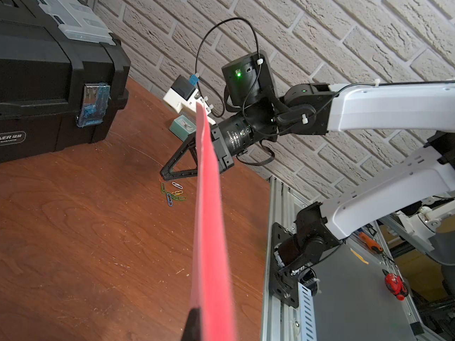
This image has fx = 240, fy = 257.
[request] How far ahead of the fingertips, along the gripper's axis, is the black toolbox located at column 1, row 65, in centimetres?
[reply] 23 cm forward.
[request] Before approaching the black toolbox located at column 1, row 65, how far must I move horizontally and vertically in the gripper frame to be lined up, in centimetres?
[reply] To center the black toolbox located at column 1, row 65 on the tool axis, the gripper moves 22 cm to the left and 8 cm up.
